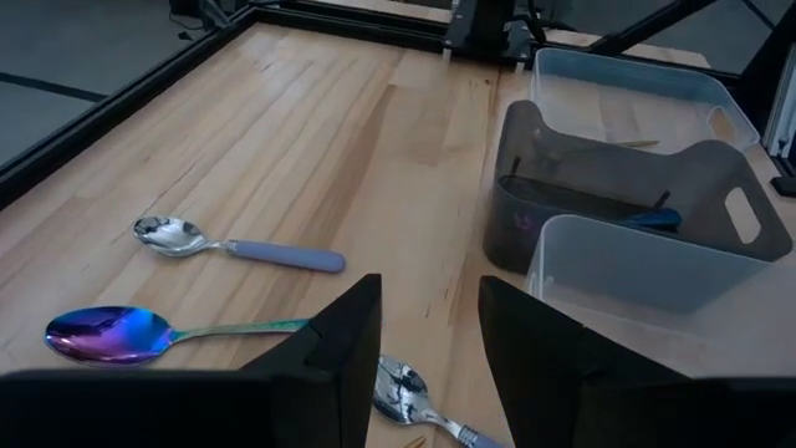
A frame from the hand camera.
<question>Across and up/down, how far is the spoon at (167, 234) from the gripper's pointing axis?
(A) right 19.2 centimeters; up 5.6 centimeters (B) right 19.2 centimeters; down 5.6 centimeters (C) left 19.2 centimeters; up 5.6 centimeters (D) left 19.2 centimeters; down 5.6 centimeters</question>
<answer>(D) left 19.2 centimeters; down 5.6 centimeters</answer>
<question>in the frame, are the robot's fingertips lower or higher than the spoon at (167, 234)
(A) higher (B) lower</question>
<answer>(B) lower</answer>
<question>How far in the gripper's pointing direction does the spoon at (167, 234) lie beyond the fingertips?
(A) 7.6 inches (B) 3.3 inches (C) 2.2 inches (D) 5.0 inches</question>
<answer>(A) 7.6 inches</answer>
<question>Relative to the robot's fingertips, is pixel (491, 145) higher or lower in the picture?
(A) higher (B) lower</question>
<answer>(A) higher</answer>
